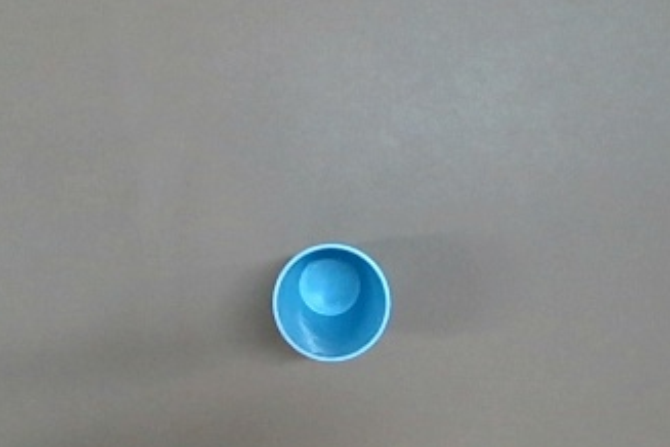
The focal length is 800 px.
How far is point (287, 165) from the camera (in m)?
0.619
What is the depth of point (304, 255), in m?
0.605
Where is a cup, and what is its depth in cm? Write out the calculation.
Location: (328, 294)
Endpoints: (273, 303), (390, 303)
Span in pixels = 390 - 273 = 117 px
Real span ~ 8.8 cm
Distance = focal length * real span / span in pixels = 800 * 8.8 / 117 = 60.2 cm
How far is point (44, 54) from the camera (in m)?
0.611
